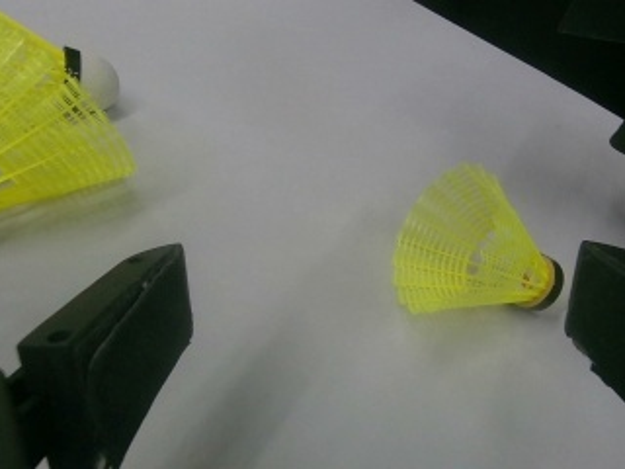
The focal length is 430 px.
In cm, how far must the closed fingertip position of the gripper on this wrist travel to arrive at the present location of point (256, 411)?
6.9

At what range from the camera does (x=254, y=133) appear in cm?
23.4

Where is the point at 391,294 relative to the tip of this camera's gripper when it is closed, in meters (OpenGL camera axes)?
(0.019, -0.019, -0.074)

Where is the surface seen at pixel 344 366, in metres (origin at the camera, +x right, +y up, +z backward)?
(0.012, -0.050, -0.160)

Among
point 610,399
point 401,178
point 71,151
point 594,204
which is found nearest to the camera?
point 71,151

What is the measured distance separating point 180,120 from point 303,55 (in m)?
0.12

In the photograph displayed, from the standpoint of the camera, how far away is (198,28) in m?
0.29

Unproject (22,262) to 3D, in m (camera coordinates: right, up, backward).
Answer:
(-0.104, -0.010, -0.158)

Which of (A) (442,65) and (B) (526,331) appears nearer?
(B) (526,331)

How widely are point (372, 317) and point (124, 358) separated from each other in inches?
4.92

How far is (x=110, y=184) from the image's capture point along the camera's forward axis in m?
0.19

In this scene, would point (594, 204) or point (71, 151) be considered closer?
point (71, 151)

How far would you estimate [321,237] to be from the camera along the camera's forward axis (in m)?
0.20

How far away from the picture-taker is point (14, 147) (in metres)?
0.15

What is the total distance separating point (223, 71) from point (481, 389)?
22.6cm

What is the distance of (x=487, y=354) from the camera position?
178mm

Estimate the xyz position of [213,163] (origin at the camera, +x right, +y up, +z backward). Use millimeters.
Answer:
(-48, 35, -212)

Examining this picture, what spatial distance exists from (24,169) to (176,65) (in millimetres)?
132

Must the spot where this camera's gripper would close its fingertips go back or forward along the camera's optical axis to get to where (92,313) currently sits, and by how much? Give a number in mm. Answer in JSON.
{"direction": "back", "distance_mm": 52}

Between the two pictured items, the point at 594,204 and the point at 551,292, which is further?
the point at 594,204

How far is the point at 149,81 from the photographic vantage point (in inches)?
9.46

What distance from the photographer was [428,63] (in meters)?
0.34

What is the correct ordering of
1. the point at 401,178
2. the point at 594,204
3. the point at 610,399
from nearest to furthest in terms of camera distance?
the point at 610,399 → the point at 401,178 → the point at 594,204

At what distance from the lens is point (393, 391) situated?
6.24 inches

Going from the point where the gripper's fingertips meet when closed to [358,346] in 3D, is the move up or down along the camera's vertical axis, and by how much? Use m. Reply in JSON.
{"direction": "down", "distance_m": 0.037}

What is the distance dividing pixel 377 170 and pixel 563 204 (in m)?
0.13

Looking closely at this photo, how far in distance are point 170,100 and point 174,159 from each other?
0.05 meters
